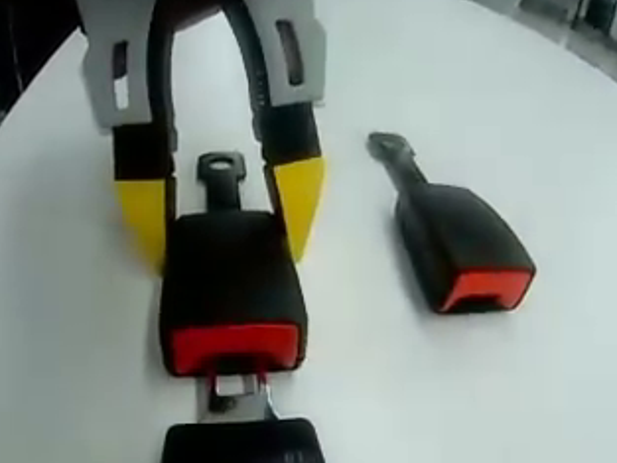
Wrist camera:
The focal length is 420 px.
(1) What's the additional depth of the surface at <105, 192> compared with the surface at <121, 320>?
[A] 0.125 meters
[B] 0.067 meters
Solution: [B] 0.067 meters
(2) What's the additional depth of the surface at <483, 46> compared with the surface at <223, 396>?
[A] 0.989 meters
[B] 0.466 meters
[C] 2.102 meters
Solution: [B] 0.466 meters
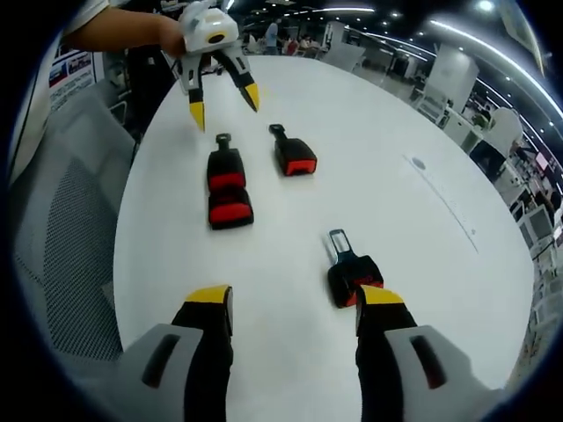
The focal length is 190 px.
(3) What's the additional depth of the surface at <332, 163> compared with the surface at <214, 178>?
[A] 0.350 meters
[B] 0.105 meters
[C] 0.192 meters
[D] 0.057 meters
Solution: [B] 0.105 meters
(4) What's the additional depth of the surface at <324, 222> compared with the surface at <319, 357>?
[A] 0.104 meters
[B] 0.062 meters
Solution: [A] 0.104 meters
